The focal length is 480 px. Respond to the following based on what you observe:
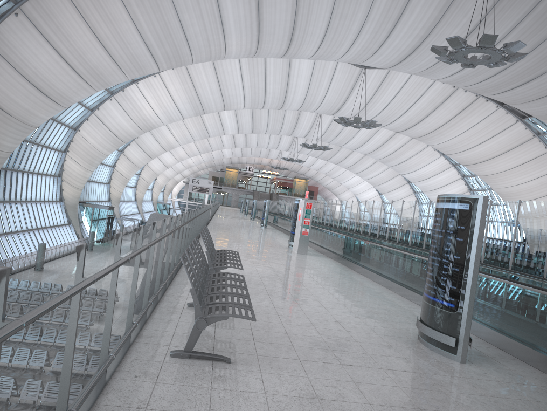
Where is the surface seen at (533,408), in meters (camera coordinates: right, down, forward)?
(2.27, 1.77, 4.18)

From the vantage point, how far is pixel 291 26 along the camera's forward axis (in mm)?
26779

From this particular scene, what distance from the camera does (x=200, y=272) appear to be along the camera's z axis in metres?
5.03

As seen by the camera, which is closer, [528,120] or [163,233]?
[163,233]

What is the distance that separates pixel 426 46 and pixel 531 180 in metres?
26.0

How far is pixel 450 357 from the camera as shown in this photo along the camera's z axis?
5.41 meters

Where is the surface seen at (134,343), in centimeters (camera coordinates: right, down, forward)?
(-127, 127, 440)

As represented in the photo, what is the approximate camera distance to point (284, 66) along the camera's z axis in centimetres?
4085

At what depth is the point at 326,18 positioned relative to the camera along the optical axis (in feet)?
85.7

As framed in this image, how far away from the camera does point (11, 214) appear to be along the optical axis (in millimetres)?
33284

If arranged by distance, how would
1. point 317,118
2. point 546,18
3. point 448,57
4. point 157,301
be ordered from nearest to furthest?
point 157,301
point 448,57
point 546,18
point 317,118

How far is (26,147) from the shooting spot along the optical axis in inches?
1352

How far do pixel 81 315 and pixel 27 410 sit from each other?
0.77 meters

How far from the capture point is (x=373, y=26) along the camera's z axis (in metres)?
26.7

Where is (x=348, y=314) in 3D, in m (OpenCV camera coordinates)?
(1.12, 1.62, 7.11)

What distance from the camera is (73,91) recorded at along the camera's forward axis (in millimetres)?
27675

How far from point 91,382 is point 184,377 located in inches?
32.8

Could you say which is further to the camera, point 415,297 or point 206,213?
point 206,213

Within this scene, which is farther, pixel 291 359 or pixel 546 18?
pixel 546 18

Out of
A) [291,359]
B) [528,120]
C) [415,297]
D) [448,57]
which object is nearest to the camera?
[291,359]

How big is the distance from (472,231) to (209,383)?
3377 millimetres

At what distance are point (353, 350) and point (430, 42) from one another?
26.4 m

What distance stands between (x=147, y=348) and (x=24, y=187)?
1433 inches
